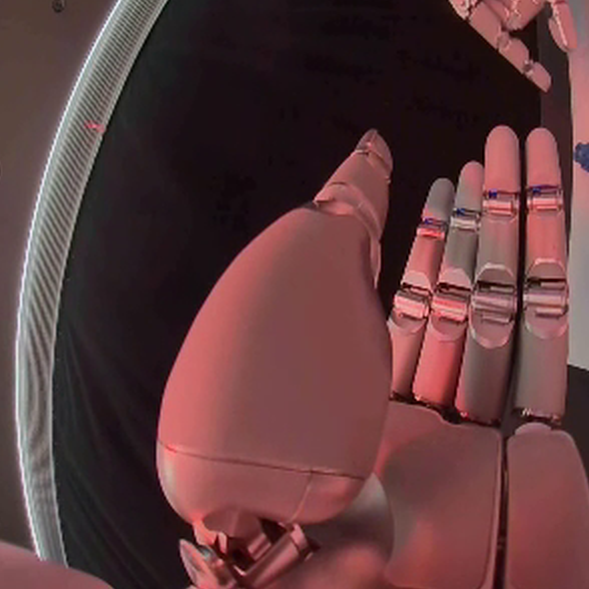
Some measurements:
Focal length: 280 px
Measure the surface at column 477, row 41 to the surface at column 183, row 309, straight line. A rough figure will do.
93cm.
How much distance separates the camera from the surface at column 183, row 309? A rough figure will do.
71cm.
Note to self: check how much farther the surface at column 159, row 369 is from the camera than the surface at column 579, row 415. A rough figure will do.
61cm.
